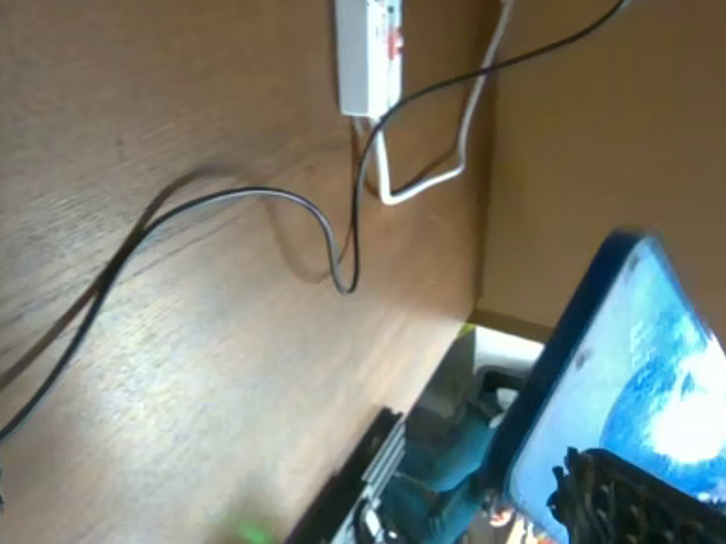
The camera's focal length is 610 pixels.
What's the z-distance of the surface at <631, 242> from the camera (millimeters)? 155 mm
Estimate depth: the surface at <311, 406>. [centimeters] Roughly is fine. 50 cm
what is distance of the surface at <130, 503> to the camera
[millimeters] 320 mm
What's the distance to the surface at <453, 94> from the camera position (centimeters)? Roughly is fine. 65 cm
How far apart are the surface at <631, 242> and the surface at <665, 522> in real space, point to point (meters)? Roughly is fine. 0.09 m
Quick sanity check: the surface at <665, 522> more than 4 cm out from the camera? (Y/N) Y
